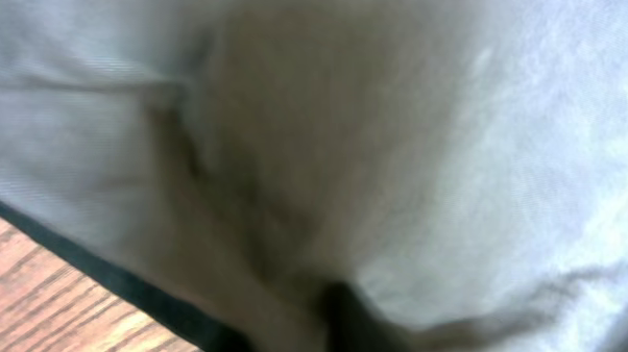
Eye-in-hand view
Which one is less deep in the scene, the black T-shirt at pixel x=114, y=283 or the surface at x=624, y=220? The black T-shirt at pixel x=114, y=283.
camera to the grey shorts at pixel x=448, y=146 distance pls The camera is 11.9 cm from the grey shorts at pixel x=448, y=146.
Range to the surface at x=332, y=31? About 10.2 cm from the camera.
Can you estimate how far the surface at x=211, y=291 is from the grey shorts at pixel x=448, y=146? 9.7 cm or so.
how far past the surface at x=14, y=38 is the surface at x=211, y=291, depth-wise By about 3.0 cm.
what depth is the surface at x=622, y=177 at Roughly 13.3 cm.
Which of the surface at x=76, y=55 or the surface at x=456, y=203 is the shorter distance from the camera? The surface at x=76, y=55, I think.
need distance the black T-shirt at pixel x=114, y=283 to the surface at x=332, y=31 Around 10.9 cm.
